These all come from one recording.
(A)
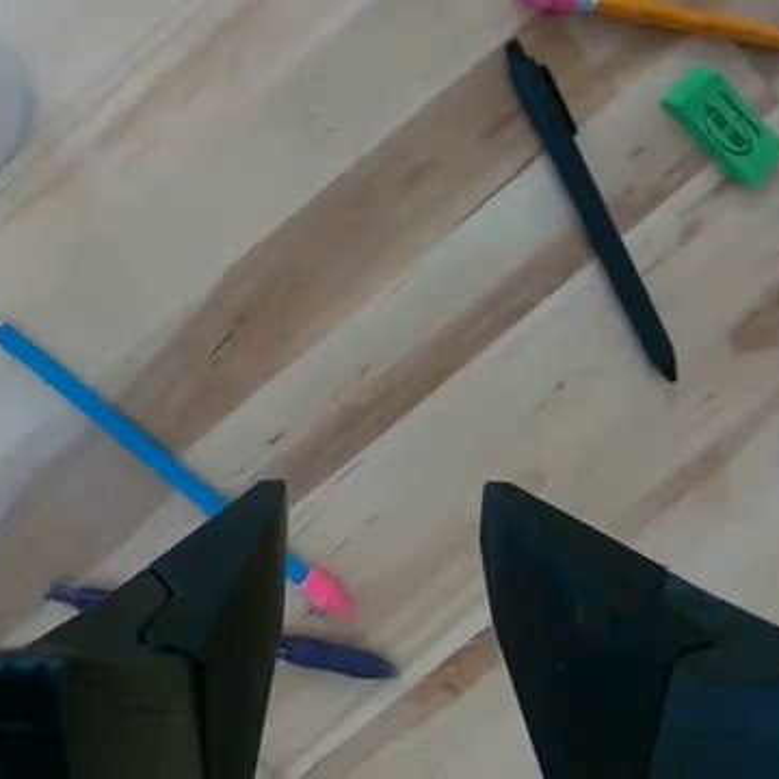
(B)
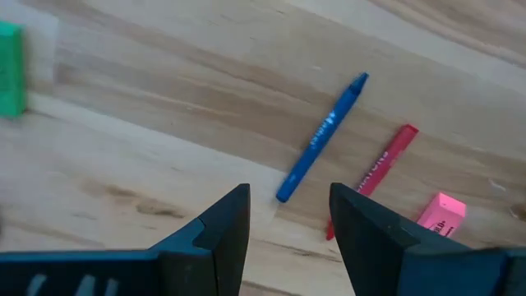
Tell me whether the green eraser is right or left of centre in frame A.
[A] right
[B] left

A

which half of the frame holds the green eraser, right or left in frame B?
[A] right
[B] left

B

